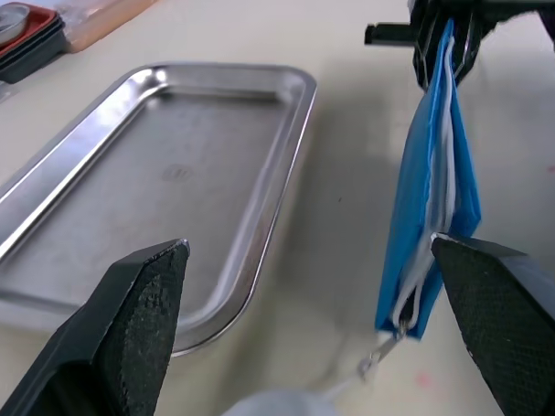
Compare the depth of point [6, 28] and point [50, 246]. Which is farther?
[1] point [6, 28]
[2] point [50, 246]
1
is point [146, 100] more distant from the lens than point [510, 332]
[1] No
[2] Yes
2
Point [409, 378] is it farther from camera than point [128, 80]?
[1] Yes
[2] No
2
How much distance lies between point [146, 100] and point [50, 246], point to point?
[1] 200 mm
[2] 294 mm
1
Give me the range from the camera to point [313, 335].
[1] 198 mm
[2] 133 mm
1
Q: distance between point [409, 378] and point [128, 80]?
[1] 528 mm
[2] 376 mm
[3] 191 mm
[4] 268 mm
2
